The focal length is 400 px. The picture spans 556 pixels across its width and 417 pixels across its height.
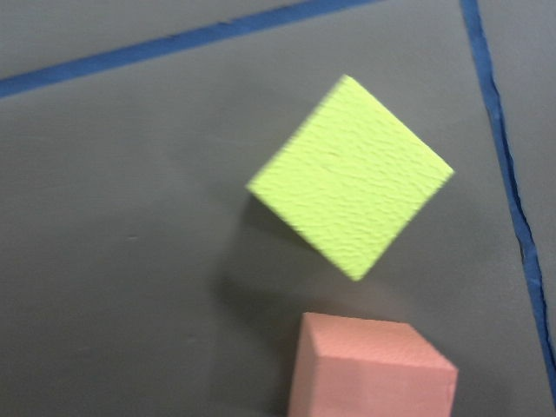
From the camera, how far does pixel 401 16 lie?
0.22 metres

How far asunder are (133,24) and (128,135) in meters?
0.06

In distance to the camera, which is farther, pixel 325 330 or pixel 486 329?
pixel 486 329

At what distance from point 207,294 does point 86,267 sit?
0.222 ft

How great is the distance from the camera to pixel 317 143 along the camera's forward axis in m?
0.16

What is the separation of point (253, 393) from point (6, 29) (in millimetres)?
240

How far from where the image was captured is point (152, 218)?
22.1 centimetres

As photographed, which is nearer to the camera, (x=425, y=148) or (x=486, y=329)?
(x=425, y=148)

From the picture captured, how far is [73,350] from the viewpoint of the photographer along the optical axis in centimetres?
22.2

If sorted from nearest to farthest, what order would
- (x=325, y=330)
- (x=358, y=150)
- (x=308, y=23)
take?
(x=358, y=150)
(x=325, y=330)
(x=308, y=23)

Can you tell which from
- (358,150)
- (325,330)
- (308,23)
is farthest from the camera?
(308,23)

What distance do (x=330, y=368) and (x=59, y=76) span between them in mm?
202

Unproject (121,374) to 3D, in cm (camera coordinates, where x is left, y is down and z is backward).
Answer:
(8.7, 9.1, -22.3)

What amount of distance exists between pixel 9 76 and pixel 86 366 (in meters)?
0.16

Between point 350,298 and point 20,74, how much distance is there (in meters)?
0.22

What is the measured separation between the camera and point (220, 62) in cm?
21.9

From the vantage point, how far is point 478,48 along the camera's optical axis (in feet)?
0.73

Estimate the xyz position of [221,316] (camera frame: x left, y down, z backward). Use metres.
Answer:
(0.031, 0.059, -0.224)

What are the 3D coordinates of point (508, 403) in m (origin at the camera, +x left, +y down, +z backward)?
(-0.133, 0.112, -0.232)

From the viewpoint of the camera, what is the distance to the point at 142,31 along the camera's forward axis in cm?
21.7

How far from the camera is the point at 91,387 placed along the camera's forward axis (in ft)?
0.73

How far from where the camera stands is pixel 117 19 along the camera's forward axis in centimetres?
21.7

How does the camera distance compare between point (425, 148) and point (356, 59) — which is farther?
point (356, 59)
